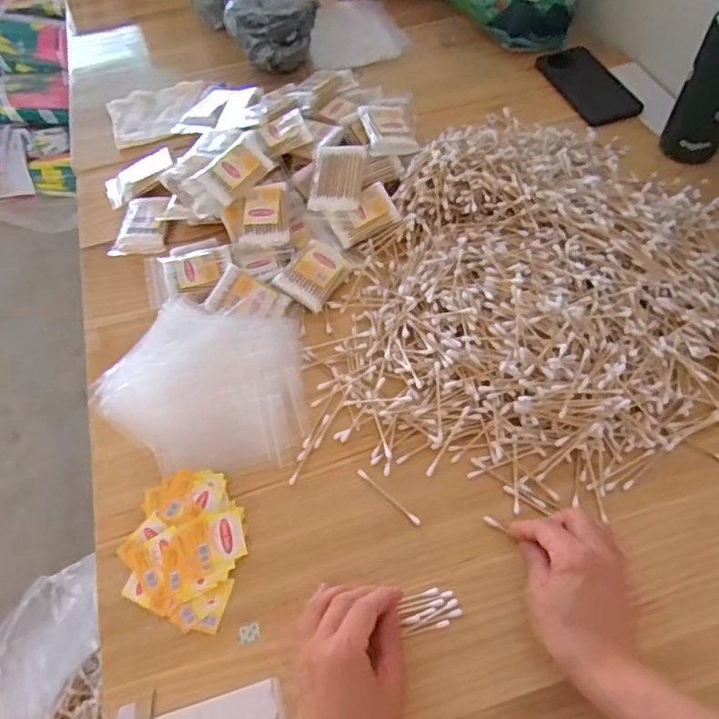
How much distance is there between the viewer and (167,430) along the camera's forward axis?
524mm

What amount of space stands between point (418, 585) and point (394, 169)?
1.426 feet

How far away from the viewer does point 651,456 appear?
48.9 centimetres

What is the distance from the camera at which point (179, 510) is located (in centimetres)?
49.1

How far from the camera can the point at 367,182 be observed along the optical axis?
0.63 m

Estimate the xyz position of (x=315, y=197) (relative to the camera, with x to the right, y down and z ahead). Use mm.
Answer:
(-47, -173, 633)

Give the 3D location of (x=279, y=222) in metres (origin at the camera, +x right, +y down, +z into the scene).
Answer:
(-0.085, -0.146, 0.628)

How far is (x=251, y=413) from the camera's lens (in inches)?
20.65

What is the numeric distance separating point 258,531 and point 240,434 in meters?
0.08

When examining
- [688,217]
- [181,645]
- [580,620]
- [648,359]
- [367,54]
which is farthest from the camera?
[367,54]

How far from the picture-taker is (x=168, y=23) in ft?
3.74

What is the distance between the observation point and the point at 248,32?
79.7 centimetres

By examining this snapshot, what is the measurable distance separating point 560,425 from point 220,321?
1.070ft

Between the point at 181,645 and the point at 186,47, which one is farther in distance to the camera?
the point at 186,47

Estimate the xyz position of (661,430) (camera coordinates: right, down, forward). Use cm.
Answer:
(25.7, 6.0, 50.2)

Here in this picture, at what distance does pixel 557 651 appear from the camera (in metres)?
0.38

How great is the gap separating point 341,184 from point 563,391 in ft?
1.03

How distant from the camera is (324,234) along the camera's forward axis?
63.8 cm

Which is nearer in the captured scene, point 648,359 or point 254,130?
point 648,359

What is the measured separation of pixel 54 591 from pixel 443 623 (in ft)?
1.80

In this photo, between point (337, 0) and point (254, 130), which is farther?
point (337, 0)

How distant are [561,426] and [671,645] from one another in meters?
0.18

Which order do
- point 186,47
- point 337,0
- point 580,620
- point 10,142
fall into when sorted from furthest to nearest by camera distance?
point 10,142, point 186,47, point 337,0, point 580,620
